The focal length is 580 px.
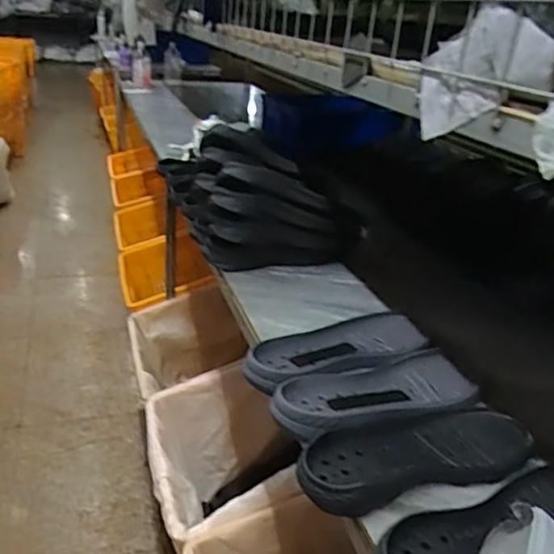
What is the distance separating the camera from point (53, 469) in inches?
75.15

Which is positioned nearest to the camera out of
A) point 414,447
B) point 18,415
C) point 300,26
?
point 414,447

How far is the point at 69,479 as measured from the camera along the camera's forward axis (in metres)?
1.868

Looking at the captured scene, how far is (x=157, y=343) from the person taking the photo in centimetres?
188.3

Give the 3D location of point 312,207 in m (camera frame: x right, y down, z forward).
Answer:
(0.066, -0.128, 1.070)

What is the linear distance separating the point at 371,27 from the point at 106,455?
1710 mm

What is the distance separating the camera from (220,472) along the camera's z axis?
1574 millimetres

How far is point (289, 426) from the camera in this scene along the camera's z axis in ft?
2.216

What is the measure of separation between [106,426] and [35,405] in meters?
0.272

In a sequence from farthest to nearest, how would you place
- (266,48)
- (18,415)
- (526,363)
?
(18,415)
(266,48)
(526,363)

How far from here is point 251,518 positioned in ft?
3.687

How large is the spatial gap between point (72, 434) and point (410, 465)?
1691 mm

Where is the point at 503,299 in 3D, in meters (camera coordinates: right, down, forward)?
(0.383, 0.038, 0.988)

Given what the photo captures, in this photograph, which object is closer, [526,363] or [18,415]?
[526,363]

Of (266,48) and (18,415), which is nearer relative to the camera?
(266,48)

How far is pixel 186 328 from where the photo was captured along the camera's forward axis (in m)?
1.889

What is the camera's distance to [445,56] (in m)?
0.577

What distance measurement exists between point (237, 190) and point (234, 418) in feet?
2.346

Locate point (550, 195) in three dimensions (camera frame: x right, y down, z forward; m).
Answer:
(0.544, -0.162, 1.162)

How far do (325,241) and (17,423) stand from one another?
1486mm

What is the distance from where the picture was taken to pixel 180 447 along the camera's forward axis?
156.5 cm

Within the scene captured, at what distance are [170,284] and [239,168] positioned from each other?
1.074 m

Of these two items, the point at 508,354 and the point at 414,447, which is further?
the point at 508,354
